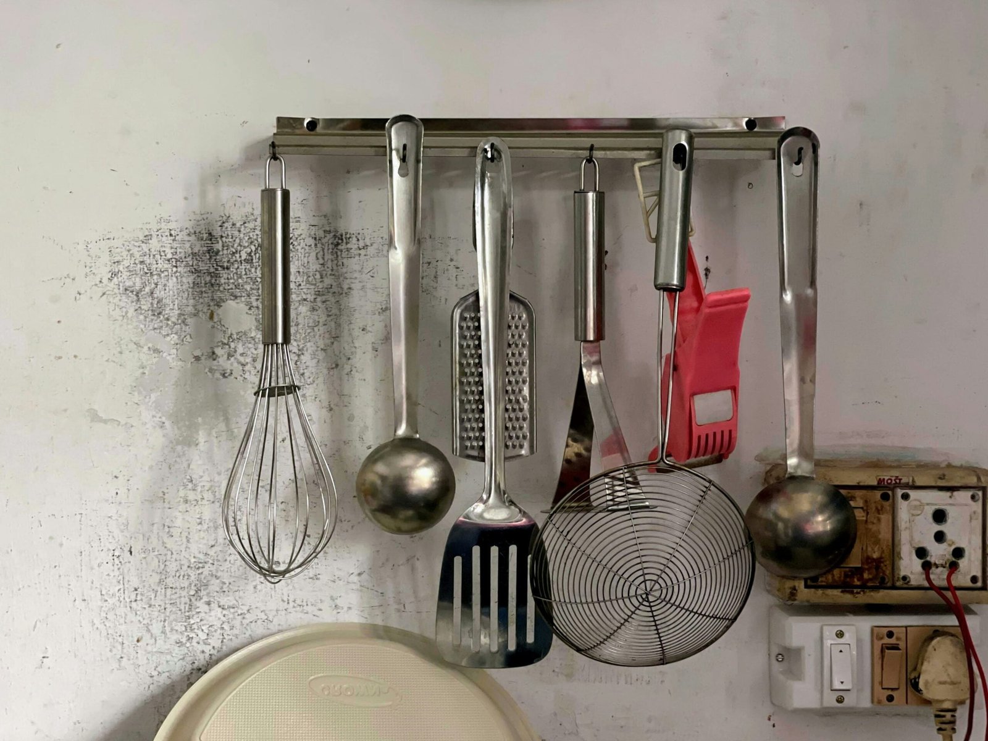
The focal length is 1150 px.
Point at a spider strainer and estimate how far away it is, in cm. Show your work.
Pixel: (645, 521)
Edges: (633, 663), (685, 133)
Size in the image = √((685 − 633)² + (663 − 133)²) = 533 px
Actual size ≈ 35.2 cm
Depth = focal length × actual size / size in the image = 1150 × 35.2 / 533 = 75.9 cm
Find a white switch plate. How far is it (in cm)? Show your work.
Pixel: (813, 652)
Edges: (770, 668), (979, 619)
Size in the image = √((979 − 770)² + (668 − 619)²) = 215 px
Actual size ≈ 14.3 cm
Depth = focal length × actual size / size in the image = 1150 × 14.3 / 215 = 76.5 cm
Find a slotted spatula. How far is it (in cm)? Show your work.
Pixel: (495, 521)
Edges: (491, 138), (491, 667)
Size in the image = 667 − 138 = 529 px
Actual size ≈ 33.9 cm
Depth = focal length × actual size / size in the image = 1150 × 33.9 / 529 = 73.7 cm
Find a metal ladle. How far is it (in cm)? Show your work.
Pixel: (800, 500)
Edges: (796, 128), (800, 575)
Size in the image = √((800 − 796)² + (575 − 128)²) = 447 px
Actual size ≈ 28.4 cm
Depth = focal length × actual size / size in the image = 1150 × 28.4 / 447 = 73.1 cm
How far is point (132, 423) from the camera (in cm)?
77.3
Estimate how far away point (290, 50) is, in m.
0.769
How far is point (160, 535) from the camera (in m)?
0.773
